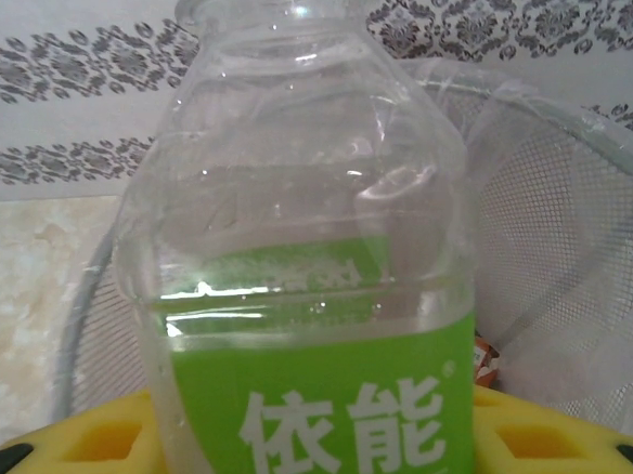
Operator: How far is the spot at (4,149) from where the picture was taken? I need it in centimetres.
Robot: Somewhere near 50.6 cm.
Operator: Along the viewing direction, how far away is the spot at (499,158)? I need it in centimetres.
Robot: Somewhere near 22.2 cm.
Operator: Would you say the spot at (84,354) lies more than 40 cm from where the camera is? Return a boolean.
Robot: False
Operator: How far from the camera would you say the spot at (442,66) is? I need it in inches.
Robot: I'd say 8.3 in.
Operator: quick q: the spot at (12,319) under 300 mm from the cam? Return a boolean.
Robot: False
